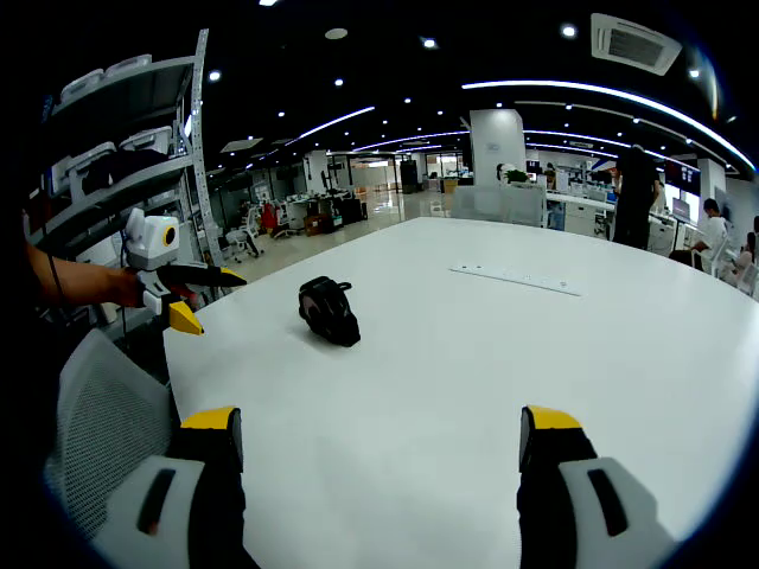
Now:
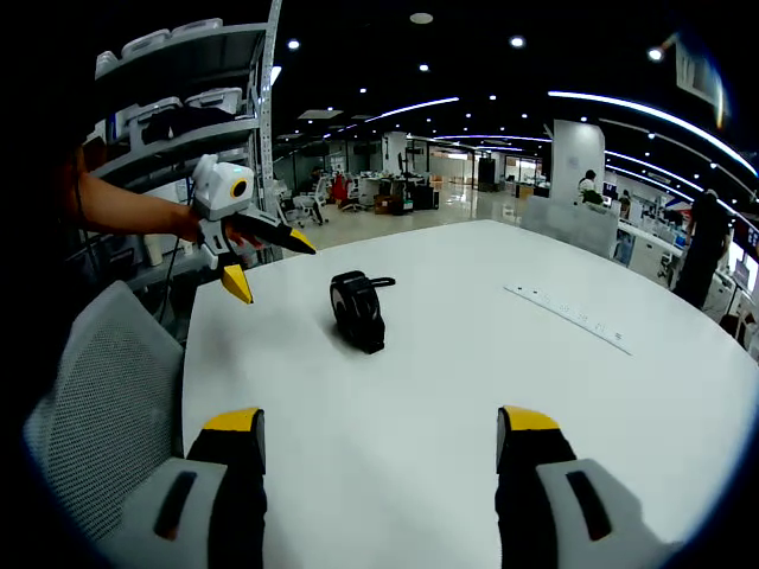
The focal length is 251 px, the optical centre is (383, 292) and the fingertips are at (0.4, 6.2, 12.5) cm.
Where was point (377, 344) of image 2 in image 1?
[353, 337]
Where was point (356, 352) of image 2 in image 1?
[334, 348]
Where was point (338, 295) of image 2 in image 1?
[310, 301]
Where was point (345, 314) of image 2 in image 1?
[319, 316]
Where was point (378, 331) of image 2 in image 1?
[352, 325]
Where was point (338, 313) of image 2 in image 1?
[311, 318]
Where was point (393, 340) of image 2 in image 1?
[366, 332]
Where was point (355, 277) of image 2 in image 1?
[322, 282]
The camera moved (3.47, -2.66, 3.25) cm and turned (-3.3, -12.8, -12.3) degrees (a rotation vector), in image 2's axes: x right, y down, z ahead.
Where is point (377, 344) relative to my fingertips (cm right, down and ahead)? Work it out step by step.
Match in image 1: (353, 337)
Lens distortion: small
With the camera's turn undone = (353, 337) rotated by (3.3, 12.8, 12.3) degrees = (402, 321)
Disparity in x = 402 − 377 = 25 px
Pixels from centre = 402 − 383 = 19 px
Depth = (focal length × move right − pixels from centre × move ahead) ÷ disparity = (251 × 3.47 − 19 × 3.25) ÷ 25 = (870.97 − 61.75) ÷ 25 = 809.22 ÷ 25 = 32.4 cm
Right of the camera ≈ -0.9 cm
Down from the camera ≈ 6.8 cm
From the fingertips = (right, down, depth) − fingertips = (-0.9, 6.8, 32.4) − (0.4, 6.2, 12.5) = (-1.3, 0.6, 19.9) cm
Between the fingers? no
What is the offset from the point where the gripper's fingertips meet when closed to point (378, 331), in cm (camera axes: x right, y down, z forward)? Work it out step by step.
Match in image 1: (352, 325)
Lens distortion: small
With the camera's turn undone = (352, 325) rotated by (3.3, 12.8, 12.3) degrees = (403, 309)
Disparity in x = 403 − 378 = 25 px
Pixels from centre = 403 − 383 = 20 px
Depth = (focal length × move right − pixels from centre × move ahead) ÷ disparity = (251 × 3.47 − 20 × 3.25) ÷ 25 = (870.97 − 65) ÷ 25 = 805.97 ÷ 25 = 32.2 cm
Right of the camera = (x − centre x) × depth ÷ focal length = (378 − 383) × 32.2 ÷ 251 = -0.6 cm
Down from the camera = (y − centre y) × depth ÷ focal length = (331 − 292) × 32.2 ÷ 251 = 5.0 cm
From the fingertips = (right, down, depth) − fingertips = (-0.6, 5.0, 32.2) − (0.4, 6.2, 12.5) = (-1.0, -1.2, 19.7) cm
Between the fingers? no
